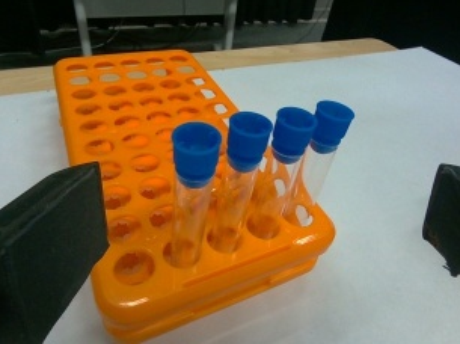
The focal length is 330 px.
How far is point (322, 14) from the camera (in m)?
2.607
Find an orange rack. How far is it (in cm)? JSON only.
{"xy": [130, 94], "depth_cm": 25.5}
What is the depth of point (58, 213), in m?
0.067
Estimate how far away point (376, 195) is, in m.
0.276
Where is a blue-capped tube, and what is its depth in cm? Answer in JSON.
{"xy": [195, 136], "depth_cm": 10.9}
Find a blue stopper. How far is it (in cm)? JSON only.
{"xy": [294, 127], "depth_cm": 12.6}
